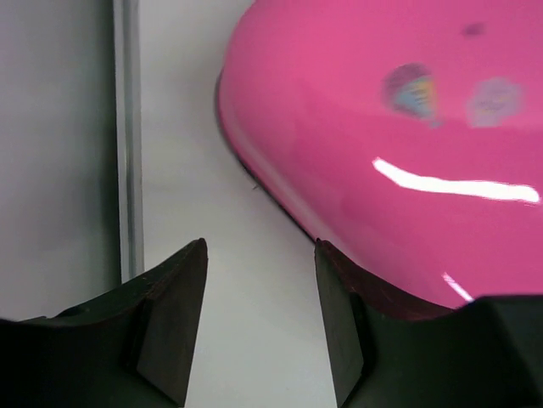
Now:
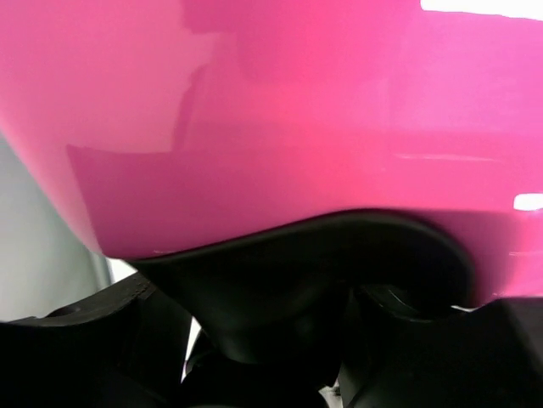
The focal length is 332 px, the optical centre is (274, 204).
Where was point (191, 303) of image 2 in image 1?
on the gripper
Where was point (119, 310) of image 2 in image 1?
on the gripper
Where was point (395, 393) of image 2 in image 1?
on the gripper
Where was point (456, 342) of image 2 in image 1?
on the gripper
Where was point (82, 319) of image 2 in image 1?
on the gripper
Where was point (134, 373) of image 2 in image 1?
on the gripper
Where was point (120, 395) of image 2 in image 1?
on the gripper
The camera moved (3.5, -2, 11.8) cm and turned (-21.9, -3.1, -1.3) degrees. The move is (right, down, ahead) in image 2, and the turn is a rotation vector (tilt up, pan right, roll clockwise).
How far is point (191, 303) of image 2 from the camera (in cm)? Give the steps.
Match in image 1: it moves with the camera, so can't triangulate
Depth by eye ~ 8.2 cm
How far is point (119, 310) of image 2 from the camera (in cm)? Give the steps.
Match in image 1: it moves with the camera, so can't triangulate
Depth by eye ~ 7.1 cm
